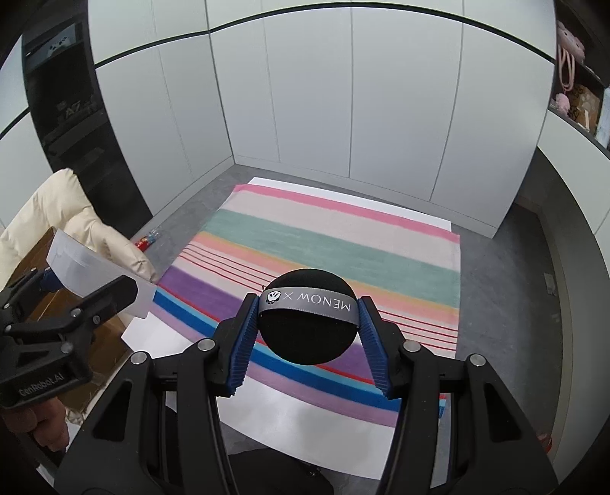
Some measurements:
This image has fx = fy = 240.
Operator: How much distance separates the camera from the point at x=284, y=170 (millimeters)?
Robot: The point at x=284, y=170 sits about 1491mm away.
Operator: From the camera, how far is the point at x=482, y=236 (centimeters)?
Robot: Estimated at 104.2cm.
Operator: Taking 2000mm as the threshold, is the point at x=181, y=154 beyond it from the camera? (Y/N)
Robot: N
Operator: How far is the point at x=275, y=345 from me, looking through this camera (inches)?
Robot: It's 4.1in away.
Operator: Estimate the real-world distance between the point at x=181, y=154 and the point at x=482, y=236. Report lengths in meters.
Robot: About 1.823m apart.
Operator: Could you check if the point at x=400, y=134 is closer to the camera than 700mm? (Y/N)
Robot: N
